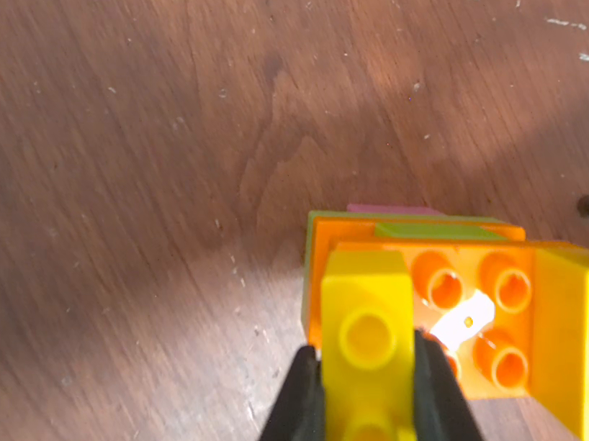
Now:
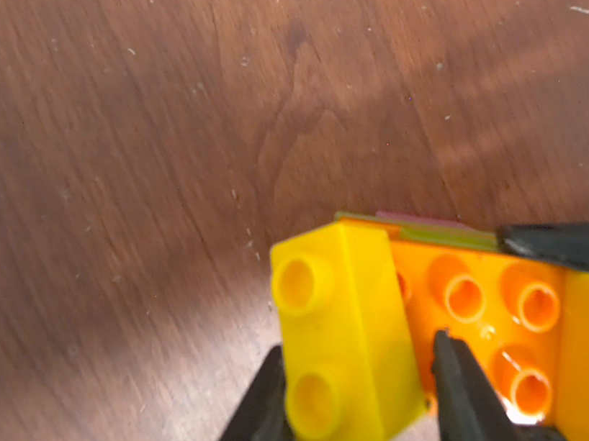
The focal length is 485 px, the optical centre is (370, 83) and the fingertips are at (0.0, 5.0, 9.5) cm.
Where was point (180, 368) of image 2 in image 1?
[171, 394]
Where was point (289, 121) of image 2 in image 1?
[269, 150]
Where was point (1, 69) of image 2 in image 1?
out of view
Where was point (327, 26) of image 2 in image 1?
[303, 53]
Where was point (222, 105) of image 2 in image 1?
[203, 137]
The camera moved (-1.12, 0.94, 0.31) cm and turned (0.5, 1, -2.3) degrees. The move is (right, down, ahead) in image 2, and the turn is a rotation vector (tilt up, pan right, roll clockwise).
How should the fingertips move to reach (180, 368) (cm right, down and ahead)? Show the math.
In image 1: (171, 394)
Lens distortion: small
With the camera's turn undone = (171, 394) rotated by (-0.5, -1, 2.3) degrees = (147, 394)
Parallax in x = 147 - 180 = -33 px
Pixels from centre = 147 - 370 = -223 px
Depth = (focal length · move right - pixels from centre · move ahead) / parallax = (485 · (-1.12) - (-223) · 0.31) / (-33) = (-543.2 - (-69.13)) / (-33) = -474.07 / (-33) = 14.4 cm
Right of the camera ≈ -5.6 cm
Down from the camera ≈ 7.9 cm
From the fingertips = (right, down, depth) - fingertips = (-5.6, 7.9, 14.4) - (0.0, 5.0, 9.5) = (-5.6, 2.9, 4.9) cm
Between the fingers? no
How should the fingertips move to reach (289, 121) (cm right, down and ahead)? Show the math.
In image 1: (269, 150)
Lens distortion: small
With the camera's turn undone = (269, 150) rotated by (-0.5, -1, 2.3) degrees = (257, 150)
Parallax in x = 257 - 289 = -32 px
Pixels from centre = 257 - 370 = -113 px
Depth = (focal length · move right - pixels from centre · move ahead) / parallax = (485 · (-1.12) - (-113) · 0.31) / (-32) = (-543.2 - (-35.03)) / (-32) = -508.17 / (-32) = 15.9 cm
Right of the camera = (x - centre x) · depth / focal length = (289 - 370) · 15.9 / 485 = -2.7 cm
Down from the camera = (y - centre y) · depth / focal length = (121 - 83) · 15.9 / 485 = 1.2 cm
From the fingertips = (right, down, depth) - fingertips = (-2.7, 1.2, 15.9) - (0.0, 5.0, 9.5) = (-2.7, -3.8, 6.4) cm
Between the fingers? no
